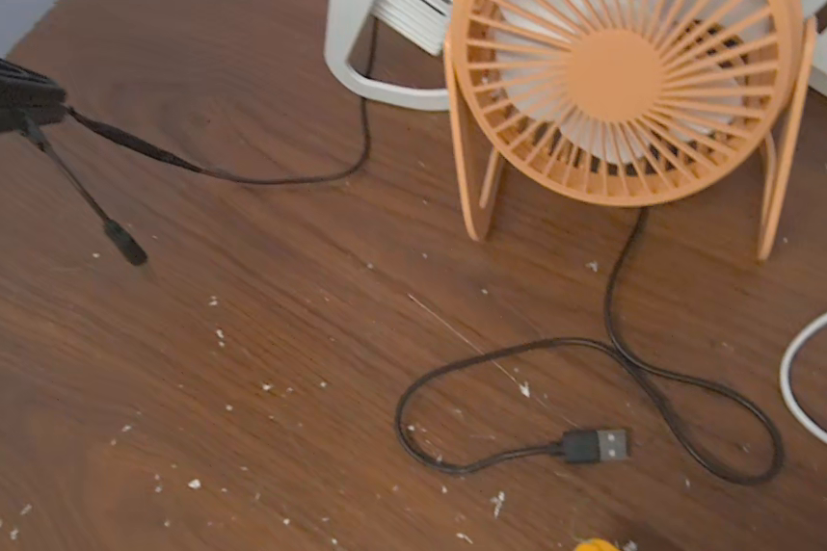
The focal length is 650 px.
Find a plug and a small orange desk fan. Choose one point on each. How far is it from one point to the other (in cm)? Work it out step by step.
Plug: pixel (587, 444), depth ≈ 27.2 cm
Small orange desk fan: pixel (632, 35), depth ≈ 23.5 cm
Offset across the image ≈ 14.3 cm
Depth offset = 27.2 − 23.5 = 3.7 cm
Distance = √(offset across the image² + depth offset²) = √(14.3² + 3.7²) = 14.8 cm
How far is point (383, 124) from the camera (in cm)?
37.0
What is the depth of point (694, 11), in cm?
22.1
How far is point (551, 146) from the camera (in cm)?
29.7
